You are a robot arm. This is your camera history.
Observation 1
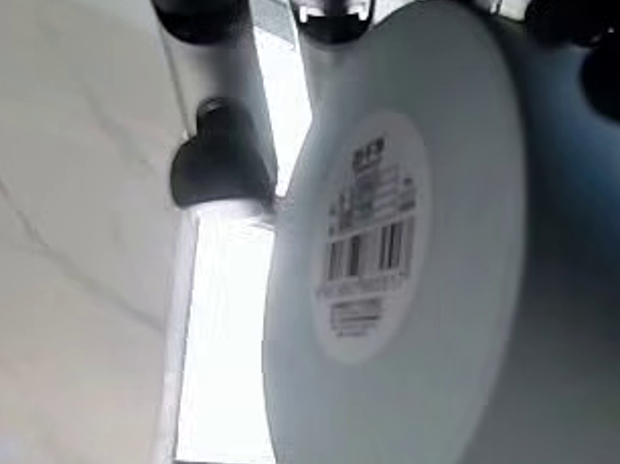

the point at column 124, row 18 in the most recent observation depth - 1.9 meters
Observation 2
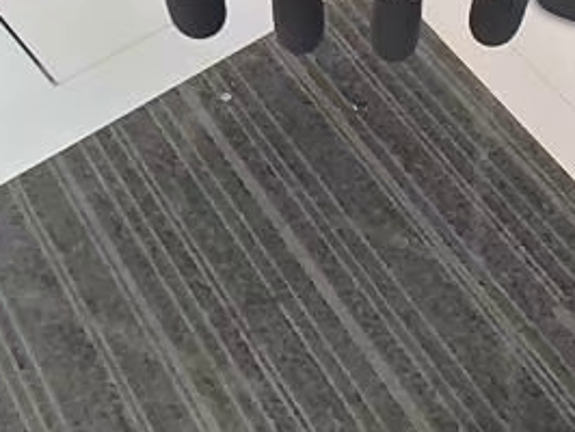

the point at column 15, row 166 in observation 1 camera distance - 1.7 meters
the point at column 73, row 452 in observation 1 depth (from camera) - 1.6 meters
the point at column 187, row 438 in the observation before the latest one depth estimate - 2.1 meters
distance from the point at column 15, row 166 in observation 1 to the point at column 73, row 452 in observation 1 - 0.7 meters
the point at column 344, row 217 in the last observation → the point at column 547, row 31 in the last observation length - 0.3 meters
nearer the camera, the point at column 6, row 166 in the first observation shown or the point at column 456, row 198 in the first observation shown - the point at column 456, row 198 in the first observation shown
